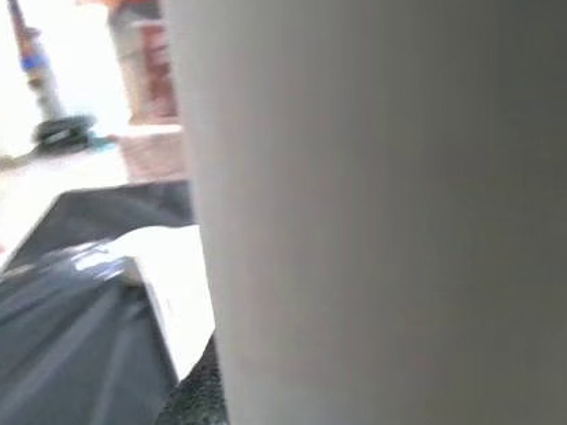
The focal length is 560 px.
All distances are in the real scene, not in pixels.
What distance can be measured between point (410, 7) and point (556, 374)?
0.035 m

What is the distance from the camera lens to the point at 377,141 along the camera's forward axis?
45 millimetres

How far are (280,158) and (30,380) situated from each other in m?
0.436

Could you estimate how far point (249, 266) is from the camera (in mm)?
55

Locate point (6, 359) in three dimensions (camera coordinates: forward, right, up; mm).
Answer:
(449, -214, -115)

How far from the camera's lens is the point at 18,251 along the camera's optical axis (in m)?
0.631

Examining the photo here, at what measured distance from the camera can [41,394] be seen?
0.407m

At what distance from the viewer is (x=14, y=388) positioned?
41.7 cm

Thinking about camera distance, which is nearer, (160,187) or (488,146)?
(488,146)

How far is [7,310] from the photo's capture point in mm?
518

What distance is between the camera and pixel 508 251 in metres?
0.045

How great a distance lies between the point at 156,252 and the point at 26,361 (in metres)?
0.132

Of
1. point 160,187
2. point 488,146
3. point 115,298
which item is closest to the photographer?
point 488,146

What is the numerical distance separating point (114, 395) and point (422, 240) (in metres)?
0.396

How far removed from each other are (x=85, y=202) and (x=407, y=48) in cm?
76.7

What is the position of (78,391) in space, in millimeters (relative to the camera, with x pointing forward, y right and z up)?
(406, -145, -128)

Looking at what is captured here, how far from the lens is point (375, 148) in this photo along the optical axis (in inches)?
1.80

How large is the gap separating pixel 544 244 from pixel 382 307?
0.049 ft

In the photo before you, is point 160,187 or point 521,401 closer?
point 521,401

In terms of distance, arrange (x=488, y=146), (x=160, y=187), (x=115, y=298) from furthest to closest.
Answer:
(x=160, y=187) > (x=115, y=298) > (x=488, y=146)

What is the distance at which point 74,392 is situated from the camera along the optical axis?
40.5 cm

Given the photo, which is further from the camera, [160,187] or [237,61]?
[160,187]

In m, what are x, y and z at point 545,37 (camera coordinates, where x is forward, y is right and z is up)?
(0.040, 0.020, 0.013)
